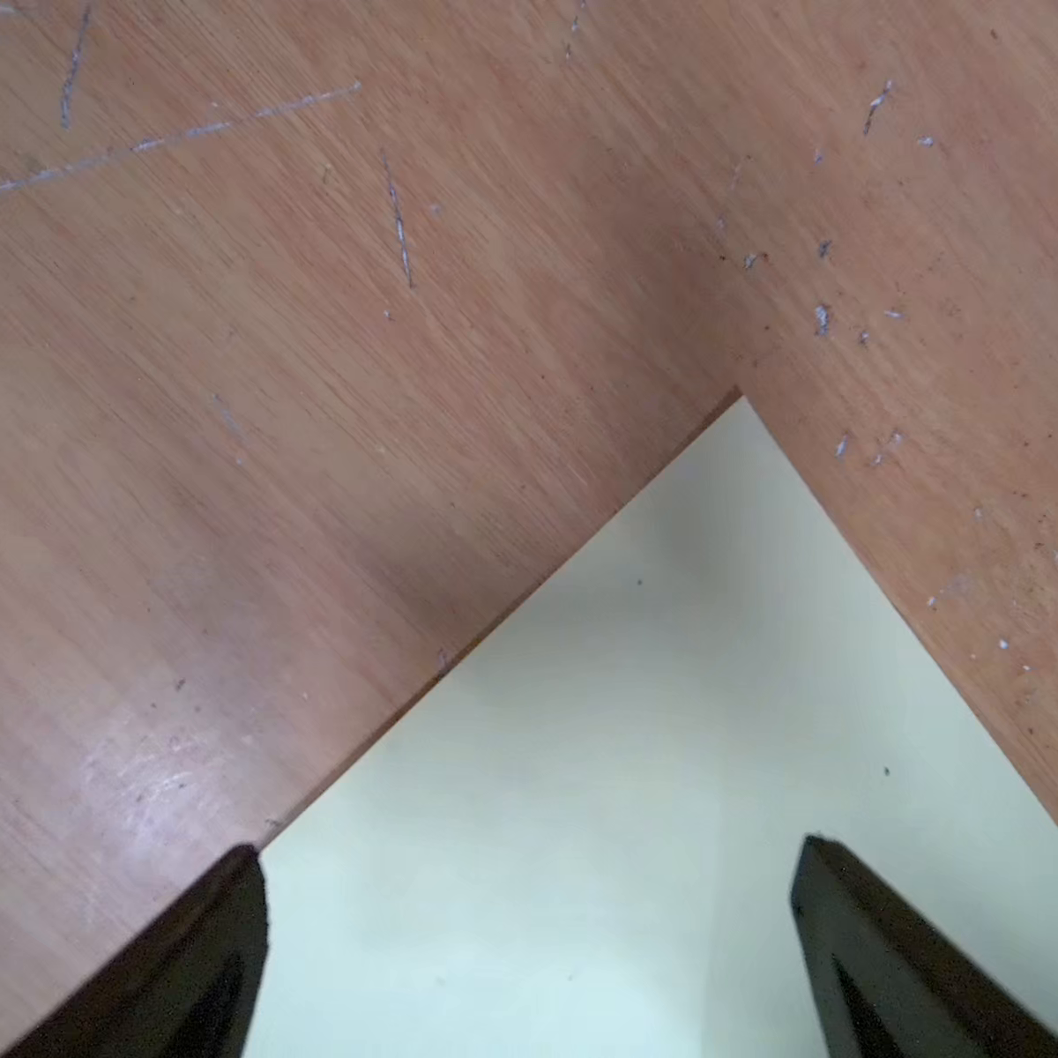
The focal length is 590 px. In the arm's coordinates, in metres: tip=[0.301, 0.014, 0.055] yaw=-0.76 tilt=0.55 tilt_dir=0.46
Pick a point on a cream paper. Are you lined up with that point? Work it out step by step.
Cream paper: pixel (618, 733)
Spot straight below the gripper: (478, 758)
Gap right in the picture ≈ 0.037 m
Gap up in the picture ≈ 0.005 m
Picture right, in the arm's axes = (cos(yaw), sin(yaw)) = (cos(-0.76), sin(-0.76)) = (0.725, -0.689)
Picture up, in the arm's axes = (-sin(yaw), cos(yaw)) = (0.689, 0.725)
Move = gap right × picture right + gap up × picture up = 0.037 × (0.725, -0.689) + 0.005 × (0.689, 0.725) = (0.030, -0.022) m
Goal = tip + move = (0.301, 0.014) + (0.030, -0.022) = (0.331, -0.008) m
Length of the move = √(0.030² + (-0.022)²) = 0.037 m
Lined up (within 0.02 m)? 0.037 ≥ 0.02, so no
